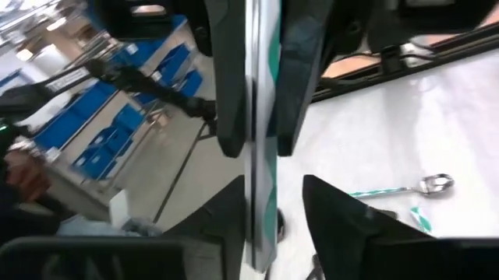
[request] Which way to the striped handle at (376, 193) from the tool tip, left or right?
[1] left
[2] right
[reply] 2
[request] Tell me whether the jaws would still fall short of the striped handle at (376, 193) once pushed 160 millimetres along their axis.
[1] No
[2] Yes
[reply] 2
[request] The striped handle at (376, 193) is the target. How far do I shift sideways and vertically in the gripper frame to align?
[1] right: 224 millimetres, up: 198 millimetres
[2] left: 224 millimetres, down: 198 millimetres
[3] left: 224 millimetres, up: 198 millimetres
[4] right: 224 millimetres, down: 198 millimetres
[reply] 4
